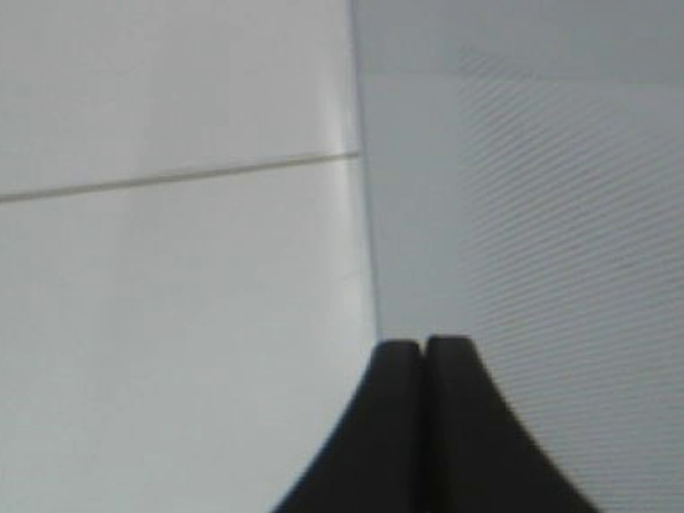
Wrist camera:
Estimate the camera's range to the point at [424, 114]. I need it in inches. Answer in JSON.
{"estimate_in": 9.5}
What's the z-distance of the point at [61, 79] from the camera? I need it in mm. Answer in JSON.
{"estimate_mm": 698}
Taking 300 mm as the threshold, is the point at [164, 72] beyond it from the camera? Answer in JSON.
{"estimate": true}
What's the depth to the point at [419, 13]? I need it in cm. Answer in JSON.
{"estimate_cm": 22.2}
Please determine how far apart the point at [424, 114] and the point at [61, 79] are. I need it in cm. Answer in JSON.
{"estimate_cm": 52.3}
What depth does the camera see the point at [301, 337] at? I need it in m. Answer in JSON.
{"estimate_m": 0.449}
